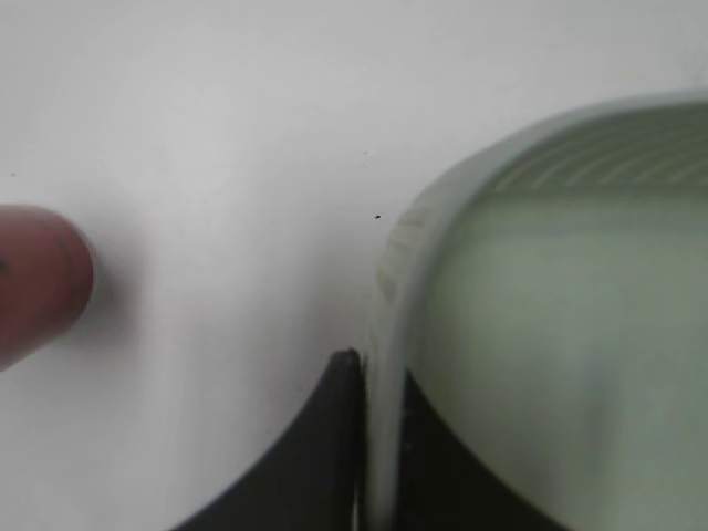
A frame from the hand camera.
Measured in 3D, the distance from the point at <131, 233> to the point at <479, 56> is 15.5 cm.
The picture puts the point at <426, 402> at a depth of 9.5 cm.
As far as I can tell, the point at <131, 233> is 21.0 cm from the camera.
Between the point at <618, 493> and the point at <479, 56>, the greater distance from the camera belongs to the point at <479, 56>.
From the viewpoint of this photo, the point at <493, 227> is 18.0 cm away.
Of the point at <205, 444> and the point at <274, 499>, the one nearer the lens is the point at <274, 499>.
